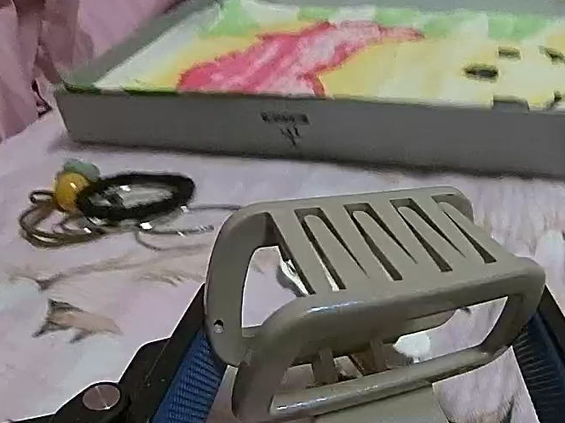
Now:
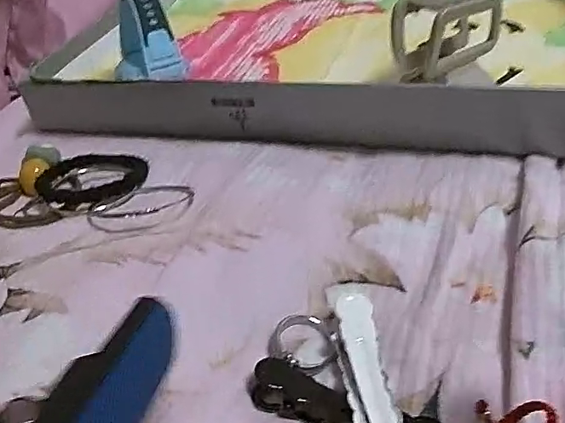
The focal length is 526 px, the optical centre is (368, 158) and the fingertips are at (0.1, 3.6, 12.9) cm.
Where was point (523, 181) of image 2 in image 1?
out of view
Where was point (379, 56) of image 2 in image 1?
[425, 81]
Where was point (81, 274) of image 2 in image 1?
[131, 292]
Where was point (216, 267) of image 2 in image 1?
[276, 286]
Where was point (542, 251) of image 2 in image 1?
out of view
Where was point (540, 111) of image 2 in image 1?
out of view
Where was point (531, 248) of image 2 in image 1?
out of view
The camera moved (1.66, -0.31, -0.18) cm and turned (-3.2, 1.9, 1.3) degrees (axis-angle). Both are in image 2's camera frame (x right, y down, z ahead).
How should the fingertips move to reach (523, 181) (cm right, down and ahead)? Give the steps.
In image 1: out of view, so can't triangulate
Depth ≈ 20.2 cm
Right of the camera = (x - centre x) * depth / focal length = (523 - 368) * 20.2 / 526 = 6.0 cm
Down from the camera = (y - centre y) * depth / focal length = (181 - 158) * 20.2 / 526 = 0.9 cm
From the fingertips = (right, down, depth) - fingertips = (6.0, 0.9, 20.2) - (0.1, 3.6, 12.9) = (5.9, -2.7, 7.3) cm
If I closed now, would that point be between the fingertips? no
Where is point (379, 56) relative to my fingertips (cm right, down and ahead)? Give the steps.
In image 1: (425, 81)
Lens distortion: small
Corrected for the turn = (425, 81) rotated by (3.2, -1.9, -1.3) degrees = (406, 50)
Disparity in x = 406 - 379 = 27 px
Pixels from centre = 406 - 368 = 38 px
Depth = (focal length * move right - pixels from centre * move ahead) / disparity = (526 * 1.66 - 38 * (-0.18)) / 27 = (873.16 - (-6.84)) / 27 = 880 / 27 = 32.6 cm
Right of the camera = (x - centre x) * depth / focal length = (379 - 368) * 32.6 / 526 = 0.7 cm
Down from the camera = (y - centre y) * depth / focal length = (56 - 158) * 32.6 / 526 = -6.3 cm
From the fingertips = (right, down, depth) - fingertips = (0.7, -6.3, 32.6) - (0.1, 3.6, 12.9) = (0.6, -9.9, 19.7) cm
If I closed now, would that point be between the fingertips? no
